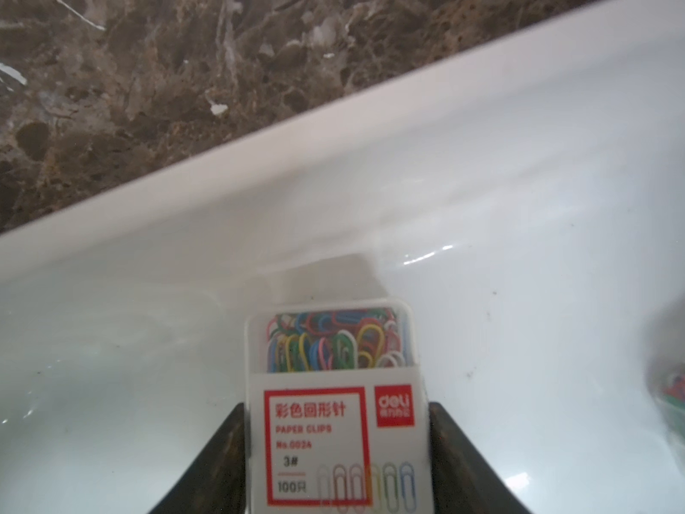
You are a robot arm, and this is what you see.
<question>How much distance separates the camera from point (x=365, y=363)? Use a full sentence.</question>
<answer>Point (x=365, y=363) is at a depth of 8.3 centimeters.</answer>
<question>please estimate depth for point (x=623, y=452)
Use a full sentence.</question>
<answer>Point (x=623, y=452) appears at a camera distance of 9.9 centimeters.</answer>
<question>What's the distance from my viewpoint to point (x=643, y=193)? Use a full sentence.</question>
<answer>The scene depth at point (x=643, y=193) is 10.0 centimeters.</answer>
<question>Find the real distance, not the image one, between point (x=642, y=468) and point (x=643, y=193). Use a full sentence.</question>
<answer>Point (x=642, y=468) and point (x=643, y=193) are 8.6 centimeters apart.</answer>
<question>Point (x=365, y=363) from point (x=597, y=222), distance? Use a full sentence.</question>
<answer>The actual distance between point (x=365, y=363) and point (x=597, y=222) is close to 9.2 centimeters.</answer>
<question>distance camera point (x=284, y=83)
Use a full sentence.</question>
<answer>The range from the camera to point (x=284, y=83) is 11.8 centimeters.</answer>
